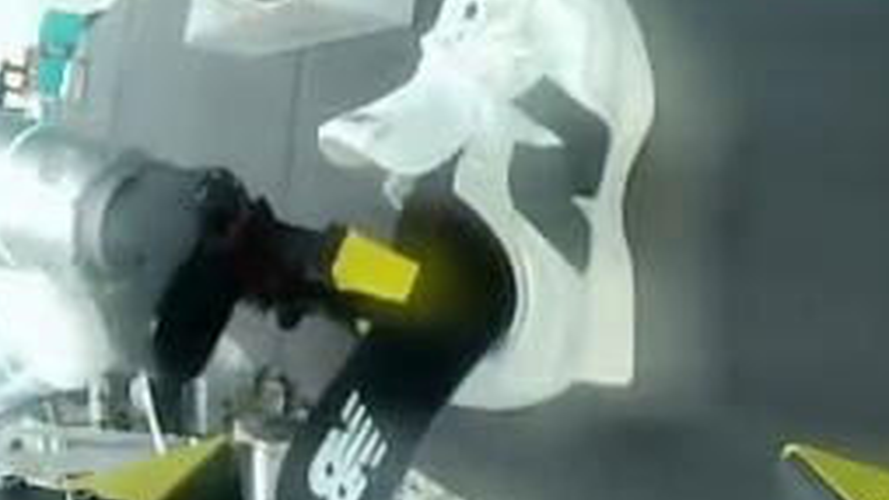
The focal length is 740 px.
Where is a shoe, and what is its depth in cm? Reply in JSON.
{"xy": [523, 103], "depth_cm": 39.9}
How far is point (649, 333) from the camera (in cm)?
41.2
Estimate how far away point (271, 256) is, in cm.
37.9
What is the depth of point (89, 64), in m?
2.24
